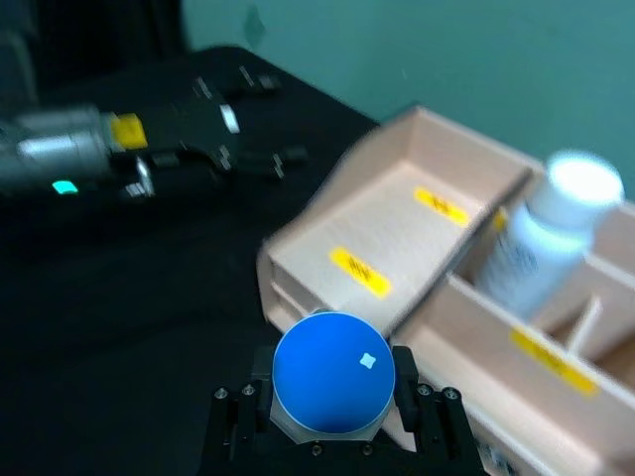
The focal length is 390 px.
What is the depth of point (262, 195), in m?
0.458
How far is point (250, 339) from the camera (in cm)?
33.1
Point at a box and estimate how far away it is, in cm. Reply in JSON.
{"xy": [397, 229], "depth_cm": 31.1}
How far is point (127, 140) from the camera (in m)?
0.286
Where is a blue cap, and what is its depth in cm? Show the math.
Position in the image: (335, 373)
Edge pixels: (271, 375), (395, 380)
Apparent size = sqrt((395 - 271)**2 + (380 - 375)**2) = 124 px
Real size ~ 4.8 cm
Distance from the camera = focal length * real size / apparent size = 390 * 4.8 / 124 = 15.1 cm
